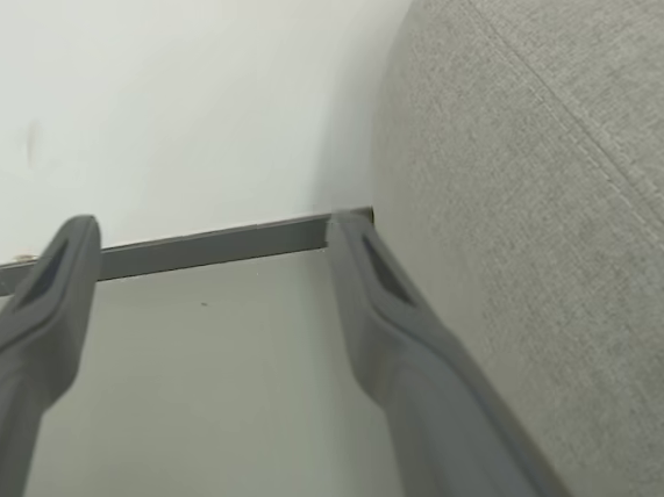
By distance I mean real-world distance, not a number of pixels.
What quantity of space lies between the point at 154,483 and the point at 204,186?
25.0 centimetres

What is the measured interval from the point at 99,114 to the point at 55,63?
5.5 cm

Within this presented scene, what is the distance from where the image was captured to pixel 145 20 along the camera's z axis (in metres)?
0.376

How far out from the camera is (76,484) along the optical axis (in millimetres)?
433

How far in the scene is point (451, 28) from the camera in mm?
284

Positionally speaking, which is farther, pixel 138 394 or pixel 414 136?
pixel 138 394

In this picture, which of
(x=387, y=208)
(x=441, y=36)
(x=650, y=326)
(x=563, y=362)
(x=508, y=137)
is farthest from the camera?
(x=387, y=208)

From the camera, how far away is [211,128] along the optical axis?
0.458 m

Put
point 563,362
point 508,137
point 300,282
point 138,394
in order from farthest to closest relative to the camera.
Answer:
point 300,282, point 138,394, point 508,137, point 563,362

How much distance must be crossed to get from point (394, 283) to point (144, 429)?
17.07 inches

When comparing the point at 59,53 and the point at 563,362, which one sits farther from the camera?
the point at 59,53

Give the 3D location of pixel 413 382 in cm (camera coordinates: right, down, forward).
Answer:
(0.9, 1.6, 7.6)

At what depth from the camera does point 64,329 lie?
7.8cm

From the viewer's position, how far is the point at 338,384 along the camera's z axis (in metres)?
0.496

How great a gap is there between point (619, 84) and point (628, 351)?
8.6cm

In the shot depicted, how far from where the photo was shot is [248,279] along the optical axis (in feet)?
1.869

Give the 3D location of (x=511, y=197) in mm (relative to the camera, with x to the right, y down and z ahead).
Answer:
(63, -19, 231)

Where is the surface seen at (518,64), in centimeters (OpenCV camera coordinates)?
(7.0, -7.2, 24.1)

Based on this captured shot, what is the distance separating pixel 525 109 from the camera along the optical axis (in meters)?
0.232

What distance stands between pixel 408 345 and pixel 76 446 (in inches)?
18.12

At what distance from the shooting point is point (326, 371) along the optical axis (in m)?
0.505

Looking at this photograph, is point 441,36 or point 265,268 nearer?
point 441,36

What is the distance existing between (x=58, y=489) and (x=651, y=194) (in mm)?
441
